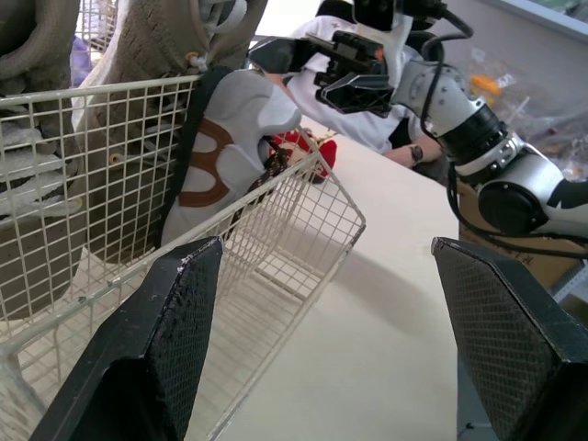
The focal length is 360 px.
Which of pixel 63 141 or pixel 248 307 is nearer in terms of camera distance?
pixel 63 141

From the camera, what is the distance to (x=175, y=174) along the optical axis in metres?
0.24

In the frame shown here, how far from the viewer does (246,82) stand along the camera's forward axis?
231mm

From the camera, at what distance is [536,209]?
33.6cm

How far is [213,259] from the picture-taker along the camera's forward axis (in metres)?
0.09

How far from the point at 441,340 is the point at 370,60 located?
0.30 meters

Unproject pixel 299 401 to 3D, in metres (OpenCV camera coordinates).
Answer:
(0.004, 0.143, 0.282)

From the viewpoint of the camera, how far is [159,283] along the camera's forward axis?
6.9cm

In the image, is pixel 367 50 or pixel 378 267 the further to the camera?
pixel 378 267

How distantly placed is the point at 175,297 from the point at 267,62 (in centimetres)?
25.4

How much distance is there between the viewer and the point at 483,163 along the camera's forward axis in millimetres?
355

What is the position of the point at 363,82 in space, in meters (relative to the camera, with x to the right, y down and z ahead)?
(0.057, -0.116, 0.306)

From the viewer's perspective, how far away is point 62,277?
0.22 metres

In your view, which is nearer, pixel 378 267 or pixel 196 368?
pixel 196 368

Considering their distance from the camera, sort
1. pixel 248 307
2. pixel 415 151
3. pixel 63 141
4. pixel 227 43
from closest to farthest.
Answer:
pixel 63 141
pixel 227 43
pixel 248 307
pixel 415 151

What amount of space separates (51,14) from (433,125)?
12.78 inches

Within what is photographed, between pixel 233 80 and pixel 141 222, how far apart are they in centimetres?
12.0

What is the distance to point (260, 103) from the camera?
0.743 feet

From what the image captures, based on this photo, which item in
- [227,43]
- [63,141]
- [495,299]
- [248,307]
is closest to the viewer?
[495,299]

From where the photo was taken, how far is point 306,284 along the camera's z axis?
39.0cm

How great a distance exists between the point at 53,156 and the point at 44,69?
41 mm

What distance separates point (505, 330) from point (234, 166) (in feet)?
0.62

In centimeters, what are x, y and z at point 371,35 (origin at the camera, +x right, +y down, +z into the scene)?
(6.7, -16.3, 31.8)
